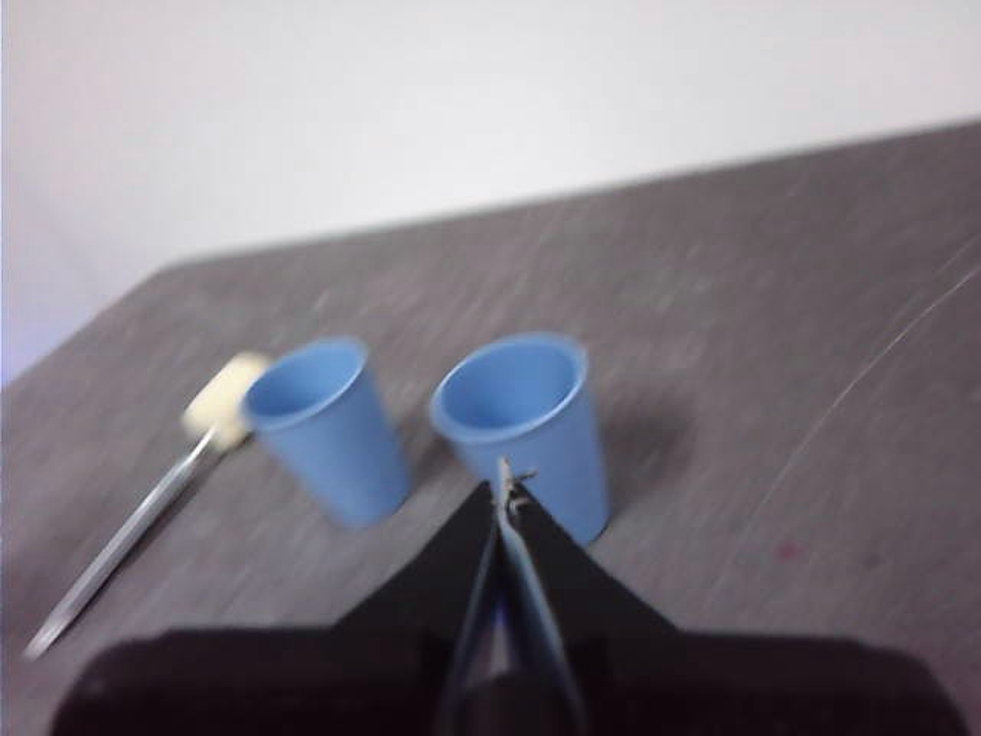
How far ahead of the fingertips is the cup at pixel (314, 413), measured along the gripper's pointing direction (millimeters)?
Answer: 245 mm
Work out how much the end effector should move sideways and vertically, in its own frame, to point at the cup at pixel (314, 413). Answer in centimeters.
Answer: 10.7 cm to the left, 9.6 cm down
